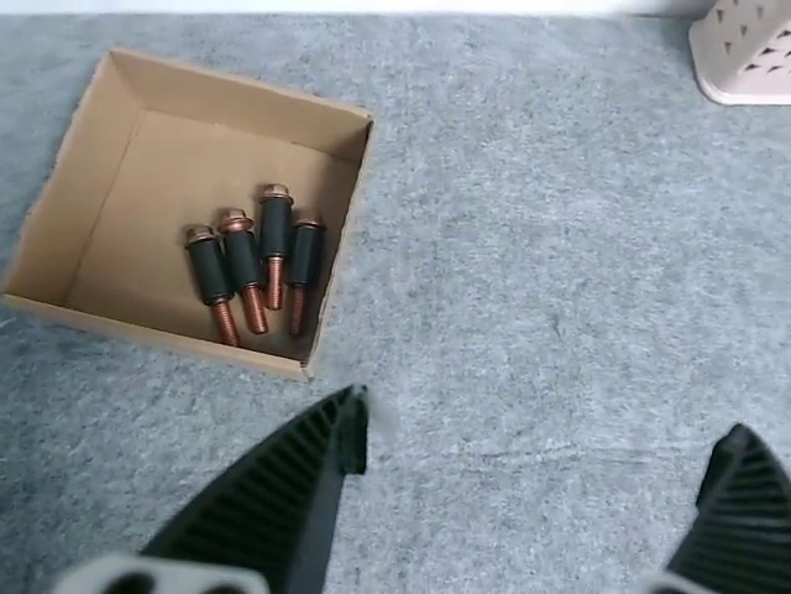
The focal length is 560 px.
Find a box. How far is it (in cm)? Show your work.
Position in the image: (74, 186)
Edges: (155, 341), (221, 74)
Apparent span = sqrt((221 - 155)**2 + (341 - 74)**2) = 275 px
Real span ~ 15.3 cm
Depth = focal length * real span / apparent span = 560 * 15.3 / 275 = 31.2 cm
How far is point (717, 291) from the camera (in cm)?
35.6
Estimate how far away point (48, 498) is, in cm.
29.1
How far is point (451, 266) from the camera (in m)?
0.35
